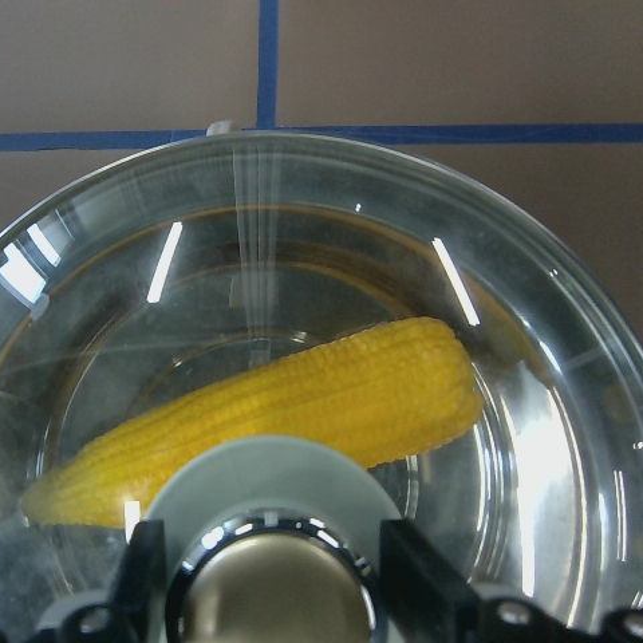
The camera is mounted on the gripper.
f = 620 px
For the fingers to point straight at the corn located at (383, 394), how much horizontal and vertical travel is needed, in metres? Right by 0.04m, up by 0.03m
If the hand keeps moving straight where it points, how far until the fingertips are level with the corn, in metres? About 0.06m
